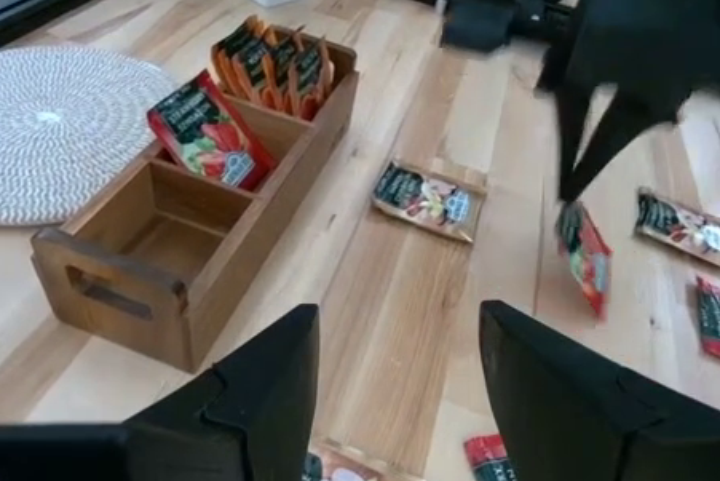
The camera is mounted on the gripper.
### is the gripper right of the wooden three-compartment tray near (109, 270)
Yes.

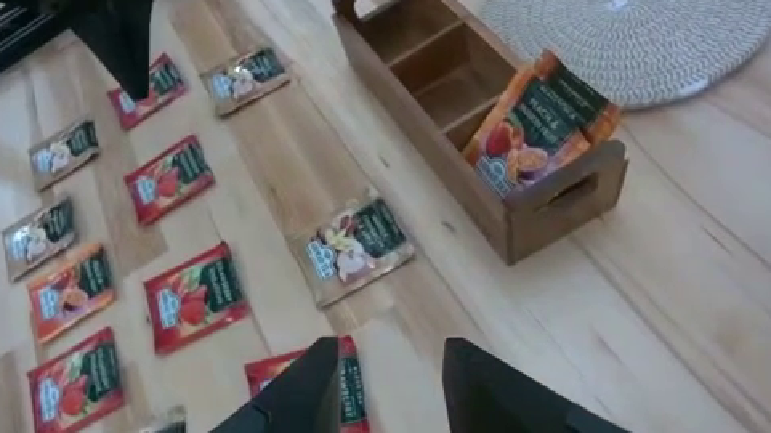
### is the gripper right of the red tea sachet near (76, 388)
Yes.

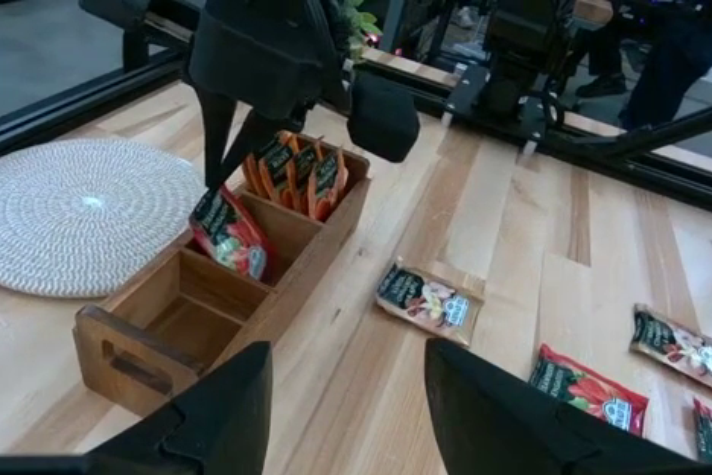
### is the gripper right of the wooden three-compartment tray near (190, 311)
Yes.

